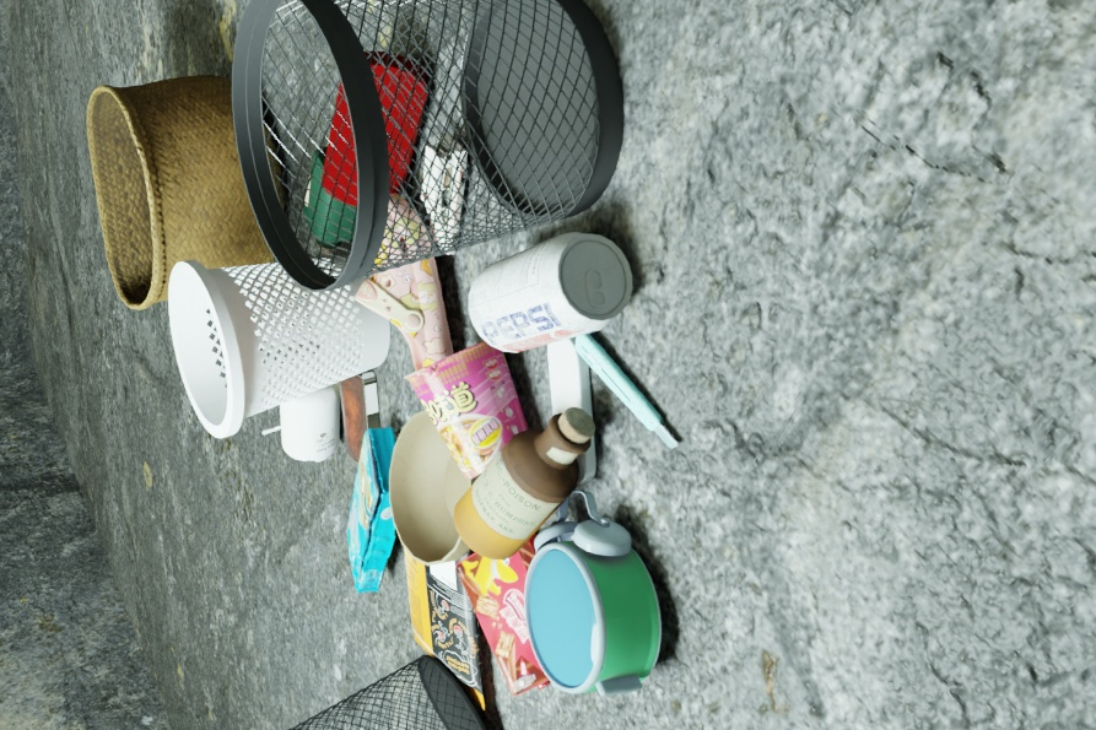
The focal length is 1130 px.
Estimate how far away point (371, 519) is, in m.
1.292
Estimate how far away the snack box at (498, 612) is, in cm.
105.4
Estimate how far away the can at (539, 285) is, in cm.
89.3
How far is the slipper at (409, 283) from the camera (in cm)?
111.0
